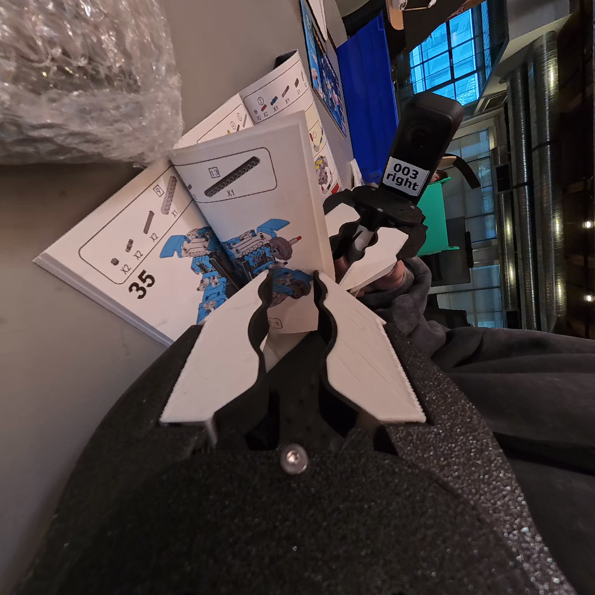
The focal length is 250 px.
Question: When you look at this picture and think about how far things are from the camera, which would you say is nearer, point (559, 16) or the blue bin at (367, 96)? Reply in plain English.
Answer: Comparing how far point (559, 16) and the blue bin at (367, 96) are from the camera, the nearer is the blue bin at (367, 96).

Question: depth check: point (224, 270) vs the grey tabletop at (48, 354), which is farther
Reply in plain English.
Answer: Of point (224, 270) and the grey tabletop at (48, 354), the more remote from the camera is point (224, 270).

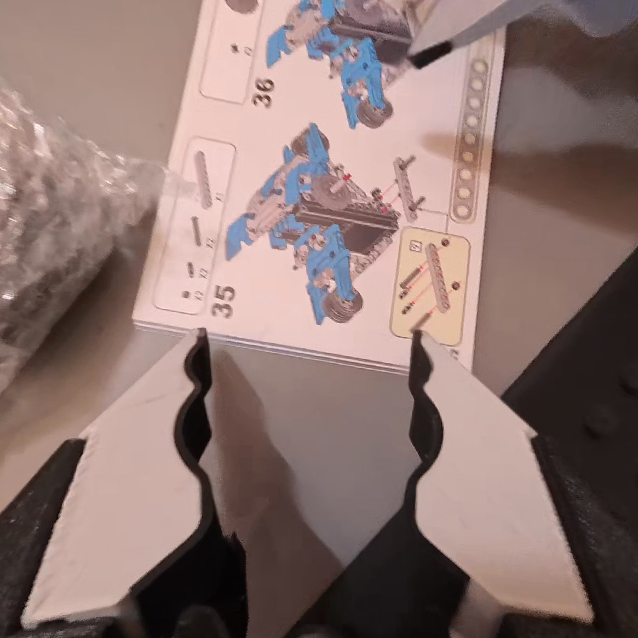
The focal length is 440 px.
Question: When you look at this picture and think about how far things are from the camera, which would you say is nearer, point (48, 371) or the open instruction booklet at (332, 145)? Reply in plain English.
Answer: Comparing how far point (48, 371) and the open instruction booklet at (332, 145) are from the camera, the nearer is point (48, 371).

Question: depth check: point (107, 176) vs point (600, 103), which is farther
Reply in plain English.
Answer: Of point (107, 176) and point (600, 103), the more remote from the camera is point (600, 103).

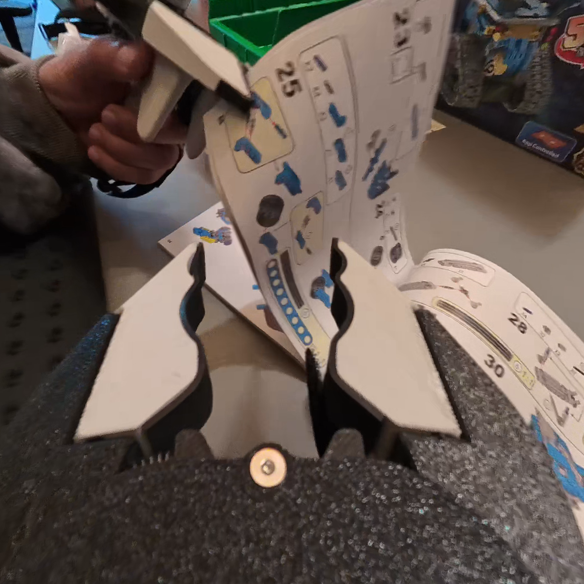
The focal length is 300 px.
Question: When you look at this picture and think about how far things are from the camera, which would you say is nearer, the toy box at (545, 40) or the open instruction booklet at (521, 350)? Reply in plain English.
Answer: Comparing how far the toy box at (545, 40) and the open instruction booklet at (521, 350) are from the camera, the nearer is the open instruction booklet.

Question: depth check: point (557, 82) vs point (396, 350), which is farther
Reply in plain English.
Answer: Of point (557, 82) and point (396, 350), the more remote from the camera is point (557, 82).

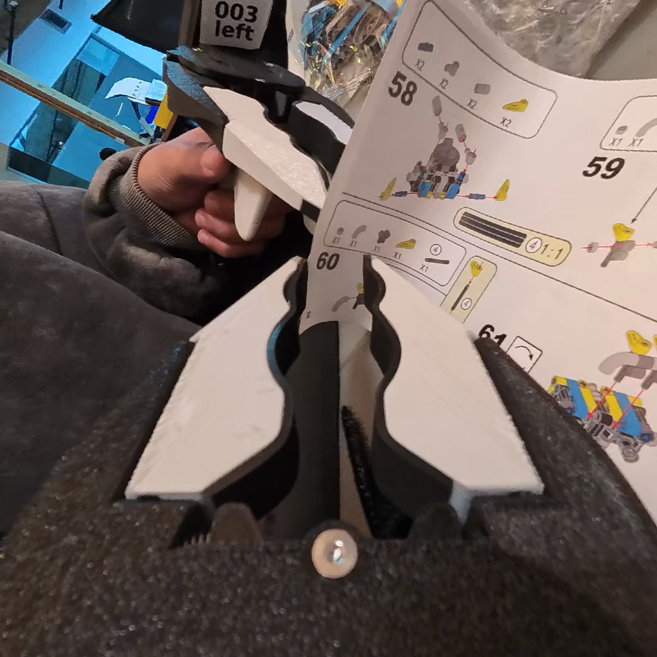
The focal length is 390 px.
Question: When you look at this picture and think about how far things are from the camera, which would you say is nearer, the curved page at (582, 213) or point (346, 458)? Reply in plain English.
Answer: Comparing how far the curved page at (582, 213) and point (346, 458) are from the camera, the nearer is the curved page at (582, 213).

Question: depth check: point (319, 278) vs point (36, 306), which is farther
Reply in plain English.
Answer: Of point (319, 278) and point (36, 306), the more remote from the camera is point (36, 306).

